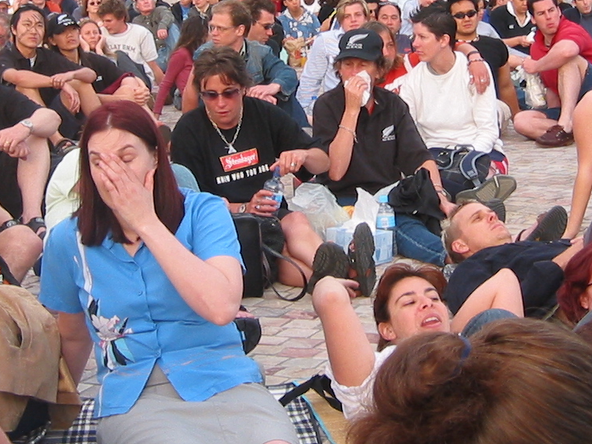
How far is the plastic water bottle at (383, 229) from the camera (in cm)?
710.5
